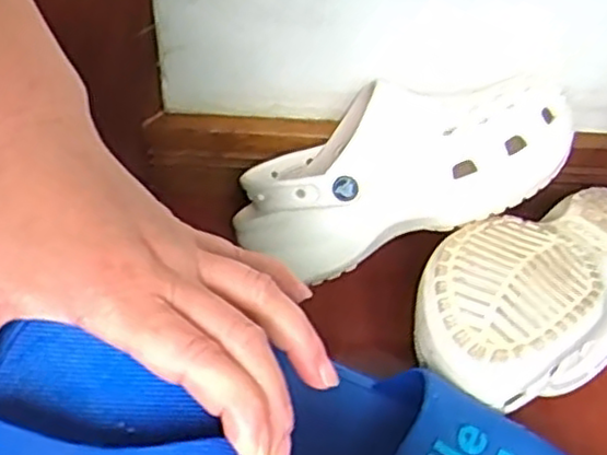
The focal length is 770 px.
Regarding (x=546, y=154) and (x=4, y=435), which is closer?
(x=4, y=435)

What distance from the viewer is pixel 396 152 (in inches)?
19.22

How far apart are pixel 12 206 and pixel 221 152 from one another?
34.3cm

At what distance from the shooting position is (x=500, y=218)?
495mm

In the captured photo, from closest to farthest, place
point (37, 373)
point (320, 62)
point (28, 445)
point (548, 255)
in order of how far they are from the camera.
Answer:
point (28, 445)
point (37, 373)
point (548, 255)
point (320, 62)

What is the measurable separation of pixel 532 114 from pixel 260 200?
18.4cm

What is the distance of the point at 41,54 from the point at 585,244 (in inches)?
14.23

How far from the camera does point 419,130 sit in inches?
19.61

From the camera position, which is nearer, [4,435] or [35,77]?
[4,435]

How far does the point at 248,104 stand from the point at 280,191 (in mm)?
104

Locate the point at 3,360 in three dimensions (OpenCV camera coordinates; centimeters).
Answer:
(-10.4, 4.6, 26.8)

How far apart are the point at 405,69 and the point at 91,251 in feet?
1.13

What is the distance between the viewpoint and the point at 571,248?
49.1 centimetres

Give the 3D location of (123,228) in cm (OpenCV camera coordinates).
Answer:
(-6.0, 0.0, 25.9)

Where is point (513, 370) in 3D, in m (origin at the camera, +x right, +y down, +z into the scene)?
(0.114, 0.077, 0.420)

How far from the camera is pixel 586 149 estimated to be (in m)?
0.60

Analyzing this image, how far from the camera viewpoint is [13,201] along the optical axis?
0.26 meters

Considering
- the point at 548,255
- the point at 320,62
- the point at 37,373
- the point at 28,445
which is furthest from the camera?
the point at 320,62

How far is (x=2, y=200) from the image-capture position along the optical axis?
0.838 feet

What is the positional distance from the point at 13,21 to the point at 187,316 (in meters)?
0.12

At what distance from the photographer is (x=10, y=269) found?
25.0 centimetres

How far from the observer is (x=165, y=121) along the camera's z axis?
0.58 metres

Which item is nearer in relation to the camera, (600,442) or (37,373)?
(37,373)
